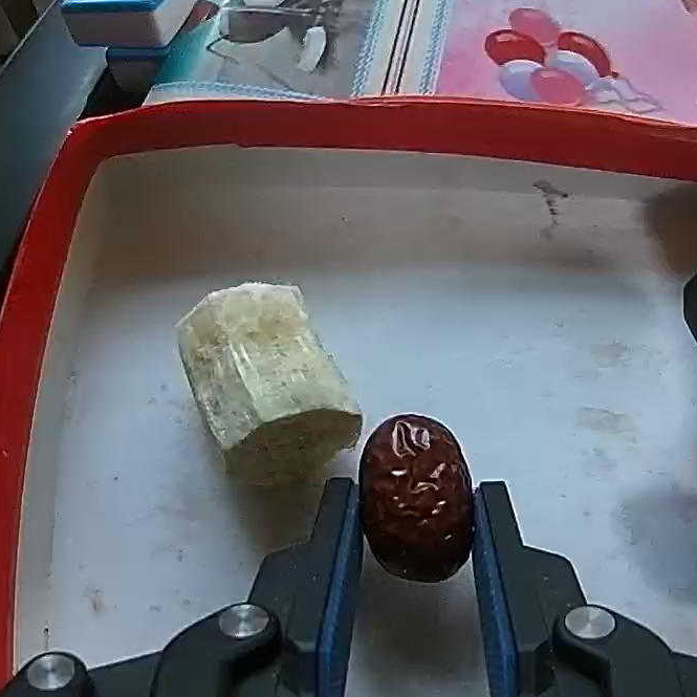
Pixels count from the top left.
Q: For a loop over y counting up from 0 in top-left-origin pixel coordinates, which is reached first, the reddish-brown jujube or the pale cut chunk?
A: The pale cut chunk.
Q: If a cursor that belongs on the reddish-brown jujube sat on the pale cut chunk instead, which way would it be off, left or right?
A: Left.
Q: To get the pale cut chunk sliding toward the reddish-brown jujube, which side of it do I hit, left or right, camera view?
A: Left.
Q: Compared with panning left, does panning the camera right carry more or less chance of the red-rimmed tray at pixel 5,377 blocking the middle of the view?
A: Less.
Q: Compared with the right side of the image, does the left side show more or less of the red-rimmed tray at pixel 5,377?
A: More.
